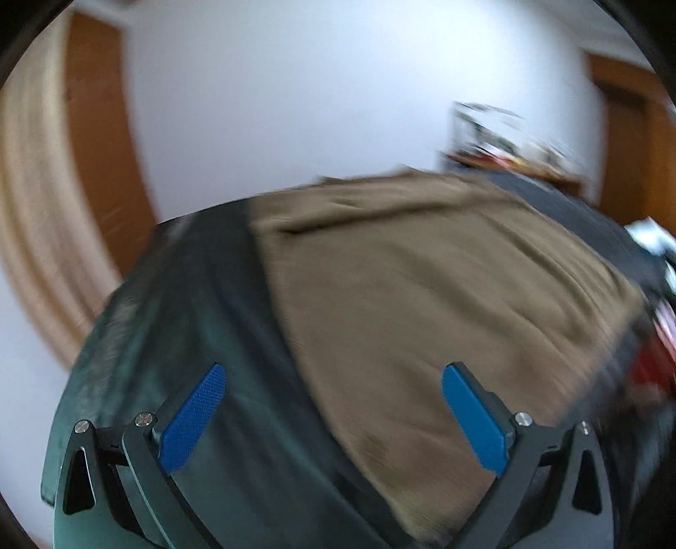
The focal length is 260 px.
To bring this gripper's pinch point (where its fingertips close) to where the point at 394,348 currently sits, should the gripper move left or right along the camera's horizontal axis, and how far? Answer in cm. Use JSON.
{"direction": "right", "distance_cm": 4.9}

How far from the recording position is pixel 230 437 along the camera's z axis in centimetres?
15.5

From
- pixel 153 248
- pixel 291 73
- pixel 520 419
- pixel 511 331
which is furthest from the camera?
pixel 291 73

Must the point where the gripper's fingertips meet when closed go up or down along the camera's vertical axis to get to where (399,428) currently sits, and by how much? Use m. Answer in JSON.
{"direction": "down", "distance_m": 0.062}

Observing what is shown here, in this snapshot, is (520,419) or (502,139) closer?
(520,419)

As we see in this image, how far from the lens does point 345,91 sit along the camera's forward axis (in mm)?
1396

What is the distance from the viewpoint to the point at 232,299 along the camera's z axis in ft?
0.949

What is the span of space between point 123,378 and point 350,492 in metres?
0.249

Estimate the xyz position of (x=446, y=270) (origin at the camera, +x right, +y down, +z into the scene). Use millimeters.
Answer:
(124, -17, 265)

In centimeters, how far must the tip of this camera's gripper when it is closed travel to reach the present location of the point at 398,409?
7.5

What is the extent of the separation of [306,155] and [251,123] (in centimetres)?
45.5

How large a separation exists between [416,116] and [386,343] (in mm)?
1990

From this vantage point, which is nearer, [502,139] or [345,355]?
[345,355]

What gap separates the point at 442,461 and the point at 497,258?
25.2 centimetres

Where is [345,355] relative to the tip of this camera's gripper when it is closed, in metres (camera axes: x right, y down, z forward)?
(0.010, 0.021, 0.070)

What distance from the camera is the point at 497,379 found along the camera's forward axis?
0.157m

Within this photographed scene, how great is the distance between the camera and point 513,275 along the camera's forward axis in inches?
9.77

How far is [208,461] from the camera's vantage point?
13.8cm

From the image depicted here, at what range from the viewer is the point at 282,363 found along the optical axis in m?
0.210

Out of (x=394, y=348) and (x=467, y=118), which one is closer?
(x=394, y=348)

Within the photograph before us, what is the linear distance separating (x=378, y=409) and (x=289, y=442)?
6.6cm

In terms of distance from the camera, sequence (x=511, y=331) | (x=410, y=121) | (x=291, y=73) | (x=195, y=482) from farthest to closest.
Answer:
(x=410, y=121) → (x=291, y=73) → (x=511, y=331) → (x=195, y=482)

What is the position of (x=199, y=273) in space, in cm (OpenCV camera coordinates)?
(-20.0, -1.8, 34.7)

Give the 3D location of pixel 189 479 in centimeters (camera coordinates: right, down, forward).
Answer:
(-10.4, 14.0, 12.3)

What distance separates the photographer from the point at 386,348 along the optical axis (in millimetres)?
200

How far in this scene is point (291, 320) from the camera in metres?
0.237

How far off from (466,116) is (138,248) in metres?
2.617
